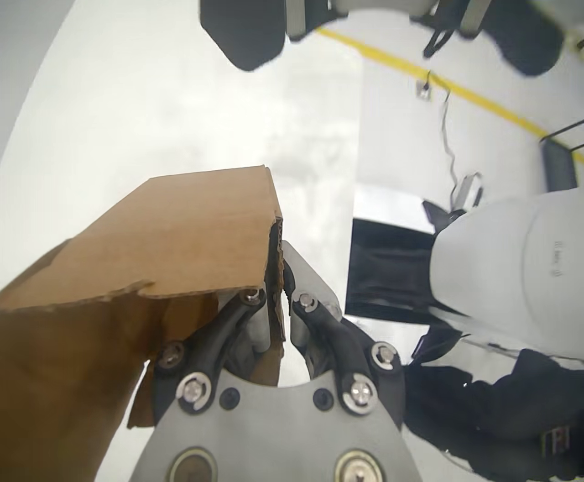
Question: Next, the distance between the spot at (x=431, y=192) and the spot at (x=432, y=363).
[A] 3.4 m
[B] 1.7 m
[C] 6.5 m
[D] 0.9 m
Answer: D

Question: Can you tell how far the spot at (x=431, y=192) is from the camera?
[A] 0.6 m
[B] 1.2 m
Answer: B

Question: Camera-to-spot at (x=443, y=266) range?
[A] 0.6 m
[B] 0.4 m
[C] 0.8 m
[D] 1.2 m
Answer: B

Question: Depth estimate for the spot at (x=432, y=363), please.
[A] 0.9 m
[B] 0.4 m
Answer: A

